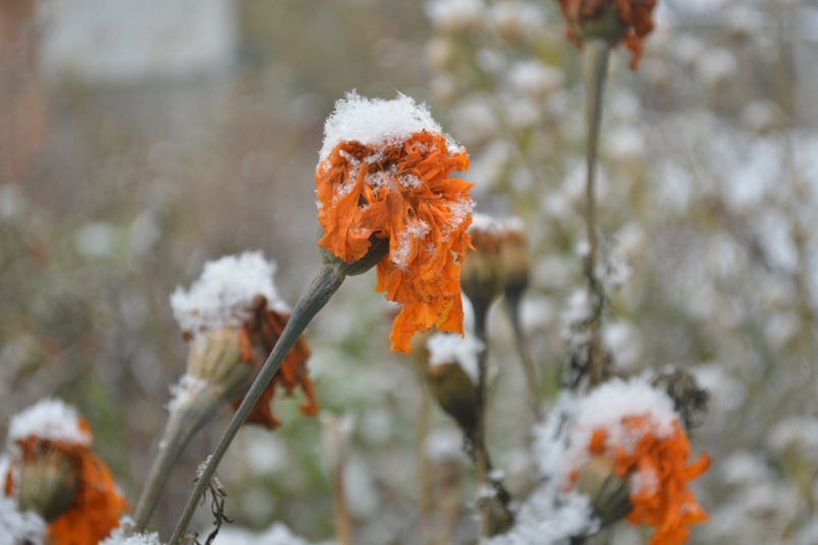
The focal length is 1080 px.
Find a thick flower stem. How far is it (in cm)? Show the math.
Position in the image: (592, 117)
Opposite edges: (592, 38), (592, 383)
Size in the image = 383 - 38 = 345 px
Physical size ≈ 7.5 cm
Distance = focal length · physical size / size in the image = 1080 · 7.5 / 345 = 23.5 cm
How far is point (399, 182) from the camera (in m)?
0.172
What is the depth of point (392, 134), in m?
0.174
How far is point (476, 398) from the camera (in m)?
0.232
